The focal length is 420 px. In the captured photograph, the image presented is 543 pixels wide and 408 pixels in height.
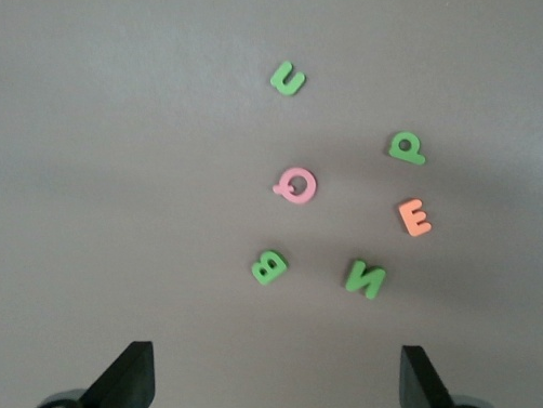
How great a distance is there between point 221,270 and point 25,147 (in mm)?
219

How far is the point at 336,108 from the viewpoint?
370 mm

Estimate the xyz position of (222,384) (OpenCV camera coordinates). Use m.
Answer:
(-0.051, 0.188, 0.438)

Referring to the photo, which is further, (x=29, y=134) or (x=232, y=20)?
(x=29, y=134)

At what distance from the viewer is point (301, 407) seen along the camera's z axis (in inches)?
17.02

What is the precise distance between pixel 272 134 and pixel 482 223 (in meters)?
0.211

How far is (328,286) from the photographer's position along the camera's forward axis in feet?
1.321

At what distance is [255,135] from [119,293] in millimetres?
211

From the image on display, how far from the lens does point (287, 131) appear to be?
37.9cm

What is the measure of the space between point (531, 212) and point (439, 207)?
0.084m

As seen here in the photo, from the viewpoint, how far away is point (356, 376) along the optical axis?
41.7 cm

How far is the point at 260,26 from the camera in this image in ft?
1.197

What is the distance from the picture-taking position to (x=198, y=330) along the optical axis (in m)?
0.429

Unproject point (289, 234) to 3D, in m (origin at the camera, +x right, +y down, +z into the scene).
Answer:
(0.017, 0.029, 0.398)

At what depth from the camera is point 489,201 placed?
14.47 inches

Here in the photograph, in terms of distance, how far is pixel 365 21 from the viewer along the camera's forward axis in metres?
0.352

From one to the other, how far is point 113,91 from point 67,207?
4.79 inches

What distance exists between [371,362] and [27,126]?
1.320ft

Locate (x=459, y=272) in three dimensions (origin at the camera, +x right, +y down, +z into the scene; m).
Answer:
(0.178, 0.065, 0.384)

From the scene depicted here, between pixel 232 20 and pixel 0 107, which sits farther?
pixel 0 107

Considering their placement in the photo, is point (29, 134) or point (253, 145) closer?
point (253, 145)
